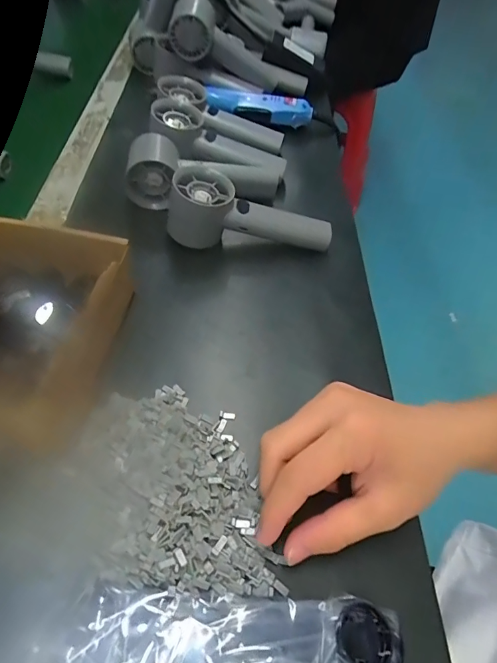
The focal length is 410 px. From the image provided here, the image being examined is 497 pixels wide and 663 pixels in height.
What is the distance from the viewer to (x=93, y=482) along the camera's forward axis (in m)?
0.253

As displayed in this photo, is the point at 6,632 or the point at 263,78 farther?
the point at 263,78

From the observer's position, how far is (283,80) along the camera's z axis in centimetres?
59.8

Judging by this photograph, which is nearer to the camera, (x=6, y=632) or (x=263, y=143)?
(x=6, y=632)

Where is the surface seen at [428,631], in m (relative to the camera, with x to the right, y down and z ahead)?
(0.104, 0.174, 0.237)

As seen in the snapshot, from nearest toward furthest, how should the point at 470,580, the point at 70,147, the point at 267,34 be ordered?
the point at 470,580
the point at 70,147
the point at 267,34

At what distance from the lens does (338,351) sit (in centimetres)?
38.1

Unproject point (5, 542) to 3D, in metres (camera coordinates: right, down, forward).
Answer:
(-0.138, 0.120, 0.229)

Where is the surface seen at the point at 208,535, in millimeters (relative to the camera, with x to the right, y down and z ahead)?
(-24, 123, 245)

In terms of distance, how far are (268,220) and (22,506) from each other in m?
0.305

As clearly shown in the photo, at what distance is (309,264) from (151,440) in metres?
0.228

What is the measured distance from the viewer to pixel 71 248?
325 millimetres

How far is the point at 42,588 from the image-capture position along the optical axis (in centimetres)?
22.0

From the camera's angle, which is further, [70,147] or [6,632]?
[70,147]

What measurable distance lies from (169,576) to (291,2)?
102.3cm

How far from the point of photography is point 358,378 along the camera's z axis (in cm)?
38.4

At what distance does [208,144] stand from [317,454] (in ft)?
1.224

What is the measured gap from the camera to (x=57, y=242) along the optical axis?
0.323 metres

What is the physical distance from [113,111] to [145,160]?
0.664ft

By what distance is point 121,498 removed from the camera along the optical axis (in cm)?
24.9

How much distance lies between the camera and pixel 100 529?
240 mm

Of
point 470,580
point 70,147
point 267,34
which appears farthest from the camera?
point 267,34

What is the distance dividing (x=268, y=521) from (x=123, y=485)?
9.3 centimetres
